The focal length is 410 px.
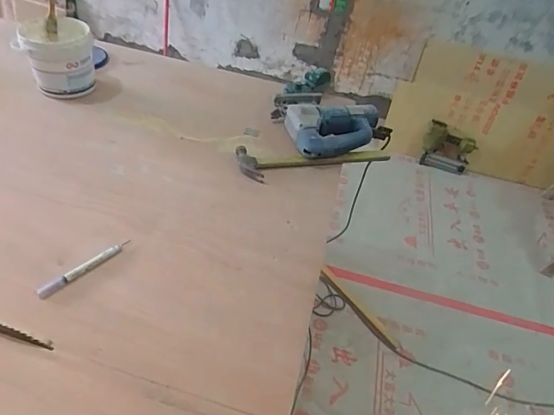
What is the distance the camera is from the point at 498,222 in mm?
2027

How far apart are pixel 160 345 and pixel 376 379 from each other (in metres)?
1.017

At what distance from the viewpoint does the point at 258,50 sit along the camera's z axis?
7.727ft

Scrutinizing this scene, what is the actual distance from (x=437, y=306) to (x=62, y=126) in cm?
148.0

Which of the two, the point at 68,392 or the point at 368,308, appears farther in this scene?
the point at 368,308

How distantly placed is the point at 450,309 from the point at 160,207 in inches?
52.84

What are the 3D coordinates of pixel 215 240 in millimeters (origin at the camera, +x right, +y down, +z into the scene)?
(-115, 61, 757)

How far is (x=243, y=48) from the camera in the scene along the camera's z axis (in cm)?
236.0

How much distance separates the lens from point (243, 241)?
76.2 cm

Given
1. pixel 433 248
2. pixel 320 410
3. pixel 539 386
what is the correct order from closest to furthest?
pixel 320 410 < pixel 539 386 < pixel 433 248

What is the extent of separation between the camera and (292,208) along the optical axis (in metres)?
0.838

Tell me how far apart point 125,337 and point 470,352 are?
1.336 m

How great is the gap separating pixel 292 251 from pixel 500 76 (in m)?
2.004

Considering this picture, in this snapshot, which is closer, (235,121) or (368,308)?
(235,121)

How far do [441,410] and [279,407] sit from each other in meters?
1.025

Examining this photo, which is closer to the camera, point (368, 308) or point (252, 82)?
point (252, 82)

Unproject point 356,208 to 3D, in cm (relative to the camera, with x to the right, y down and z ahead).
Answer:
(35.3, 0.4, 180.4)

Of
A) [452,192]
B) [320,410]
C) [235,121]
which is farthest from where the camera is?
[452,192]

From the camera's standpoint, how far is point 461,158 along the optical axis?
7.585ft

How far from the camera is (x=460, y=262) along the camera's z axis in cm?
187.4

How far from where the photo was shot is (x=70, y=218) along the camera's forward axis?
0.745 m

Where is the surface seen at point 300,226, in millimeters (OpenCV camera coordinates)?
(47, 37, 809)

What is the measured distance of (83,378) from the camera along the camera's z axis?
555 millimetres
